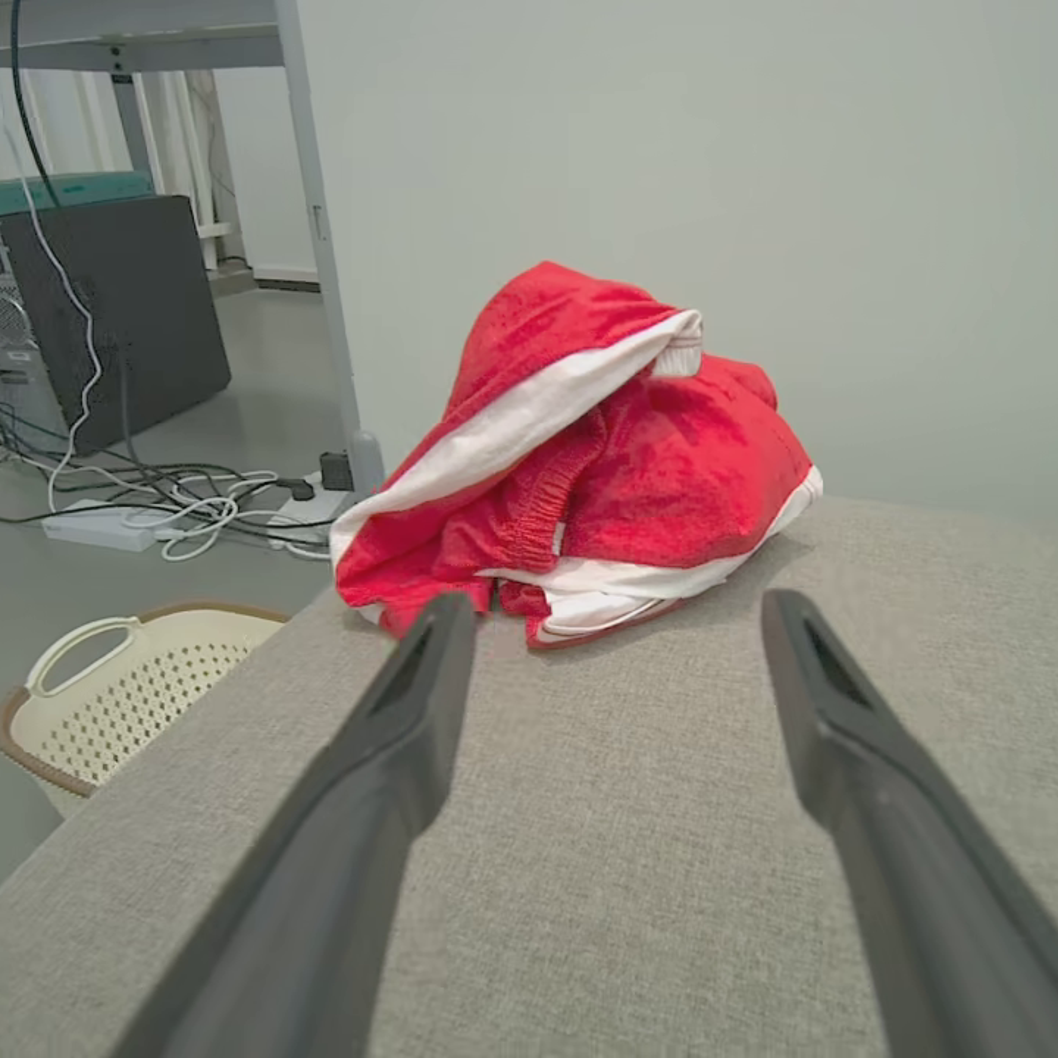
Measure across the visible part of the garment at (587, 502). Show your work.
Physical span ≈ 14.3 cm
Opposite edges: (448, 406), (710, 587)
Apparent span = sqrt((710 - 448)^2 + (587 - 406)^2) = 318 px
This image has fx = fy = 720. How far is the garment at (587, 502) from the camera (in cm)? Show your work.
Depth = focal length * physical span / apparent span = 720 * 14.3 / 318 = 32.4 cm
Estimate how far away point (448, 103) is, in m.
0.704
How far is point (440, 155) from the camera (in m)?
0.732
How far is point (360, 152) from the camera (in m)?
0.752
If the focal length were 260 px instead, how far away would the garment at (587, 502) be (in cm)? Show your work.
Depth = focal length * physical span / apparent span = 260 * 14.3 / 318 = 11.7 cm
